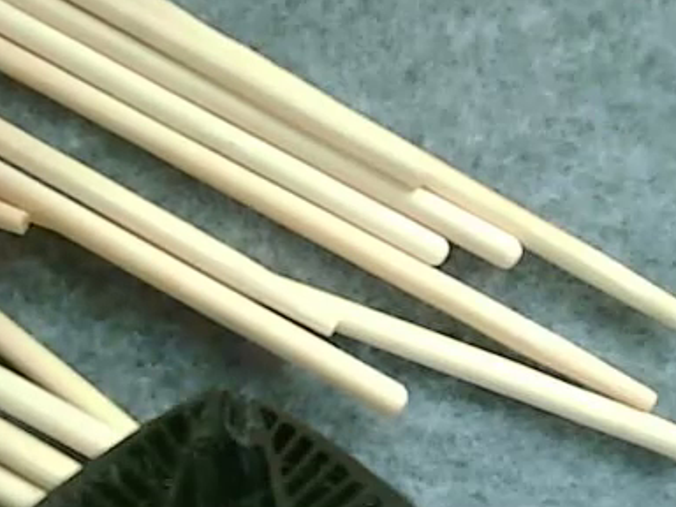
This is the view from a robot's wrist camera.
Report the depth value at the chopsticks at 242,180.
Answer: Estimated at 13.7 centimeters.
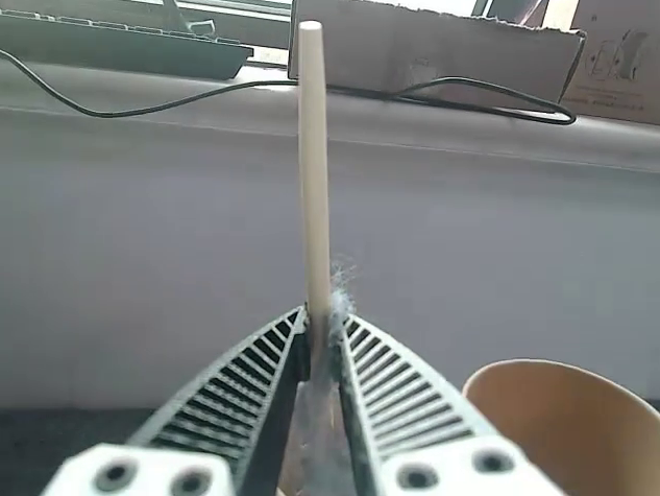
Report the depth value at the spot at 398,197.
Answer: Estimated at 37.0 centimeters.
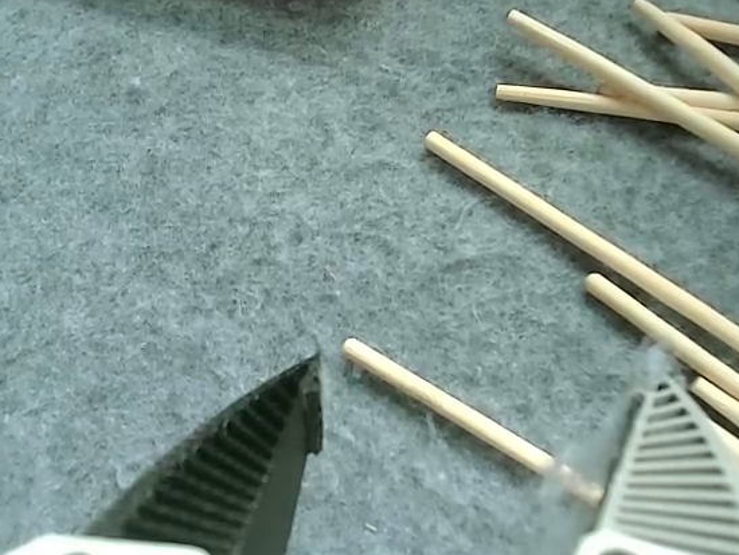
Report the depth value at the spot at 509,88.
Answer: Estimated at 19.4 centimeters.
